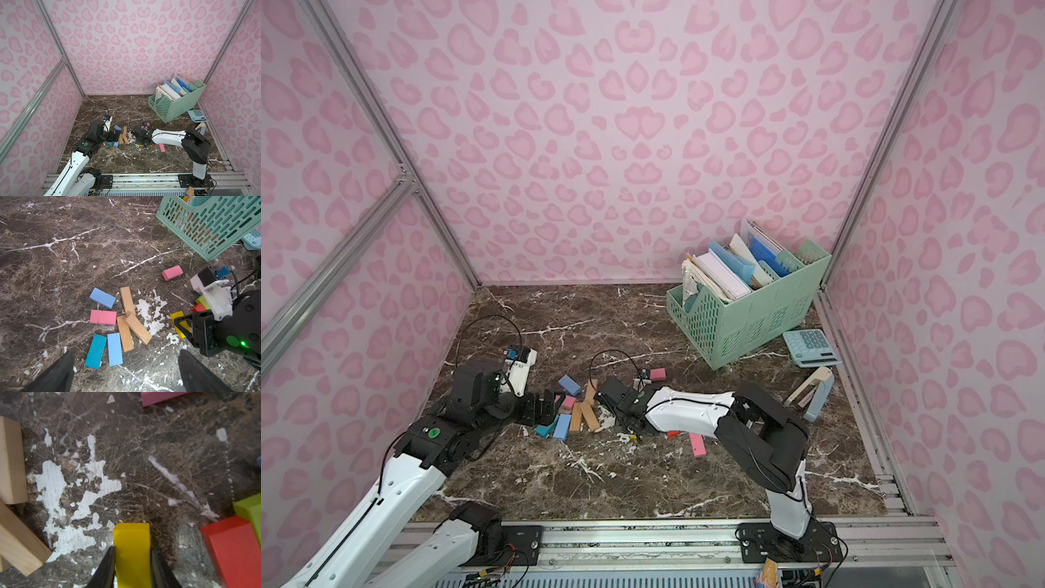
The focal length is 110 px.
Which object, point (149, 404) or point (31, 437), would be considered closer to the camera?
point (149, 404)

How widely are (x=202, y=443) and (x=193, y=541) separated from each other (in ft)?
0.254

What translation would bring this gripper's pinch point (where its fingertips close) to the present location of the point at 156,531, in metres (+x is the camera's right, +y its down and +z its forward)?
(0.021, -0.015, 0.005)

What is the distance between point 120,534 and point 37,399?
0.466ft

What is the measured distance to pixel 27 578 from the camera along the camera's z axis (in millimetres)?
132

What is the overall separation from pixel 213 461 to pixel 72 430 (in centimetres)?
12.7

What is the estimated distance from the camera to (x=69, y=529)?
0.116 metres

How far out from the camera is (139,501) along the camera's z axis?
0.330 ft

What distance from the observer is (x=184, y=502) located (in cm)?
9.4

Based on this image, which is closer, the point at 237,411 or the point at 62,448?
the point at 237,411

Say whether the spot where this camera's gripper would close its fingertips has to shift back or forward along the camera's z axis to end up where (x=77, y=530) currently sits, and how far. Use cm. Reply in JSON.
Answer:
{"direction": "forward", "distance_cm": 1.9}

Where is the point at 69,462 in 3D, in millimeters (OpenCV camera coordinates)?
(-60, -25, 109)

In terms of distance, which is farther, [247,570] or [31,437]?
[31,437]

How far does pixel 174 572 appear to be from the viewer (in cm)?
10.1

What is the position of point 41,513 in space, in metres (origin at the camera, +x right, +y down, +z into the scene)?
(-0.096, 0.024, 0.120)

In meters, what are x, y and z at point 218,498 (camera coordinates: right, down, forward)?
(0.073, 0.007, 0.088)

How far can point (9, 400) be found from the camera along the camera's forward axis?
0.372 ft

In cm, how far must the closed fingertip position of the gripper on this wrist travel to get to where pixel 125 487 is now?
5.4

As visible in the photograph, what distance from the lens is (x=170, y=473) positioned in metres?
0.093

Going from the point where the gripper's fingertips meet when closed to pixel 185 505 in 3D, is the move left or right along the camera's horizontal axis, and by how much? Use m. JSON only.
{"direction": "right", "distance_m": 0.045}

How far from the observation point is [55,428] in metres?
0.108

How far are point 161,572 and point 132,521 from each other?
0.045 metres

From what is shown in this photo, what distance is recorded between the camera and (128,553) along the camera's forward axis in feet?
0.275

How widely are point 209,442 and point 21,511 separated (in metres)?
0.196

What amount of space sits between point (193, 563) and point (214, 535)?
3.6cm
